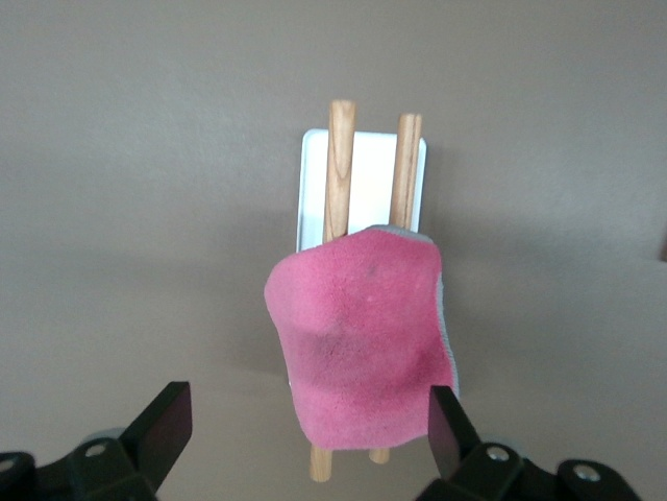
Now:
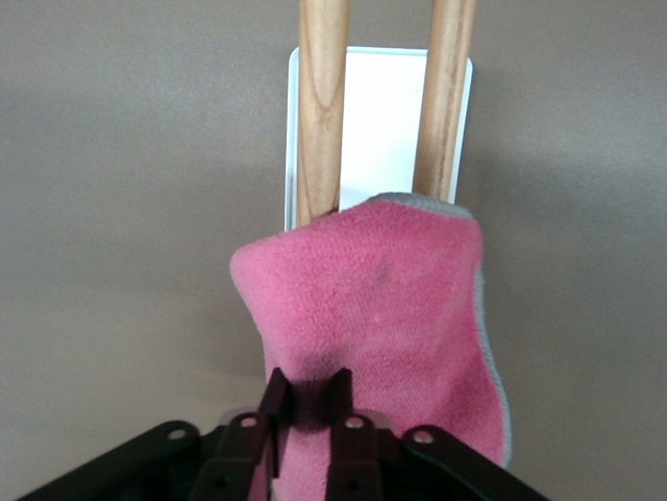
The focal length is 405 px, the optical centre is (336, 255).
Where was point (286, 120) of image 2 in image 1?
[299, 179]
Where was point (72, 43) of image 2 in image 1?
[149, 124]
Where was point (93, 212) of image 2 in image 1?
[151, 243]
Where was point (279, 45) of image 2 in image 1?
[295, 128]
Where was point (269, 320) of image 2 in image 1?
[306, 299]
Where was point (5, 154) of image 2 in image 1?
[89, 201]
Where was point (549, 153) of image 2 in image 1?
[482, 203]
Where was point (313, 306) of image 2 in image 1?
[333, 289]
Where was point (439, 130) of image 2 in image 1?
[403, 190]
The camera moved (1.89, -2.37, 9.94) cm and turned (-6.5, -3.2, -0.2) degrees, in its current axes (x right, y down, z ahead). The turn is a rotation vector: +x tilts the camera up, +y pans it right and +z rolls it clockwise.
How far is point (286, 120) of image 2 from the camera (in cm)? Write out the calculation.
Match in image 1: (299, 179)
Lens distortion: small
Corrected for the turn = (299, 179) rotated by (6.5, 3.2, 0.2) degrees = (321, 130)
Disparity in x = 321 - 286 = 35 px
Pixels from centre = 321 - 336 = -15 px
Depth = (focal length * move right - pixels from centre * move ahead) / disparity = (405 * 1.89 - (-15) * 9.94) / 35 = (765.45 - (-149.1)) / 35 = 914.55 / 35 = 26.1 cm
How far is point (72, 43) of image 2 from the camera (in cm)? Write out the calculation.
Match in image 1: (149, 124)
Lens distortion: small
Corrected for the turn = (149, 124) rotated by (6.5, 3.2, 0.2) degrees = (169, 74)
Disparity in x = 169 - 72 = 97 px
Pixels from centre = 169 - 336 = -167 px
Depth = (focal length * move right - pixels from centre * move ahead) / disparity = (405 * 1.89 - (-167) * 9.94) / 97 = (765.45 - (-1659.98)) / 97 = 2425.43 / 97 = 25.0 cm
